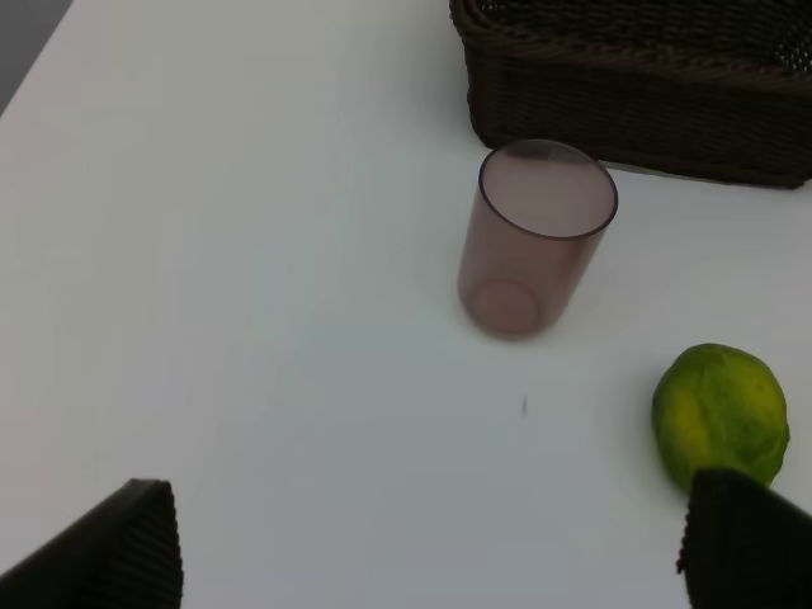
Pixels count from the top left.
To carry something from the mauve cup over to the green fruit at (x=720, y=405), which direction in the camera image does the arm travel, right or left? right
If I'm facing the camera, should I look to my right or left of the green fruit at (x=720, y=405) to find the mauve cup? right
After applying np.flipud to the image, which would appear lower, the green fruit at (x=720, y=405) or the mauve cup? the mauve cup
